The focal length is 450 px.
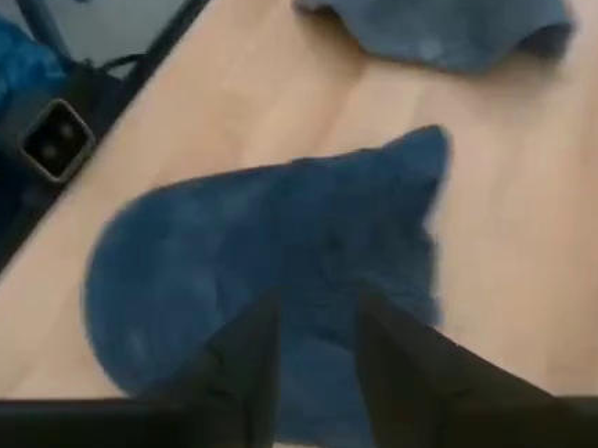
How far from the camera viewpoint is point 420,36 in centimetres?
33.0

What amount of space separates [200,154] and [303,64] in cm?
10.9

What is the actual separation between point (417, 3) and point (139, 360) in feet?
0.99

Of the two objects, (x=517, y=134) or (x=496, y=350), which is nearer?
(x=496, y=350)

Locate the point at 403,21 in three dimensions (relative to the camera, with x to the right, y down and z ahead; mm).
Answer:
(76, -148, 330)

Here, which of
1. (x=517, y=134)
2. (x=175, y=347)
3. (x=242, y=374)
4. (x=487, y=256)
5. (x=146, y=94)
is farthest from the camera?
(x=146, y=94)

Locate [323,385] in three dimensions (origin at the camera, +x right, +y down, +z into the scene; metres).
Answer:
(0.012, 0.079, 0.219)

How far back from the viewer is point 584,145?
0.963 feet

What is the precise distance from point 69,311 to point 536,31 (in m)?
0.34

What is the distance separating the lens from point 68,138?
300 mm

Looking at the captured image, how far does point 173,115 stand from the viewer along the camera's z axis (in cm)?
33.6

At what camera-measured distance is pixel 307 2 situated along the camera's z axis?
1.195ft

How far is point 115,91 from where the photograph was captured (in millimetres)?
342

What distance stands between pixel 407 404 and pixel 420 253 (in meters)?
0.18

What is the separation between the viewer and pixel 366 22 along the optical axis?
331 millimetres

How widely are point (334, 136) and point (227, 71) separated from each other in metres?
0.11

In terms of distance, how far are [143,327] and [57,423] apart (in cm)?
21.1

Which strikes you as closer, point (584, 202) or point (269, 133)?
point (584, 202)

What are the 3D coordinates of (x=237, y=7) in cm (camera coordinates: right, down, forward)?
(-5.3, -18.6, 38.5)

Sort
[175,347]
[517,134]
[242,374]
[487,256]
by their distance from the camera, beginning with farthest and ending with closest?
[517,134]
[487,256]
[175,347]
[242,374]

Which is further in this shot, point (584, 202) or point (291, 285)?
point (584, 202)

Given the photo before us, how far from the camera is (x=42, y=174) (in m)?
0.29

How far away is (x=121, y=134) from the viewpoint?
0.33 m
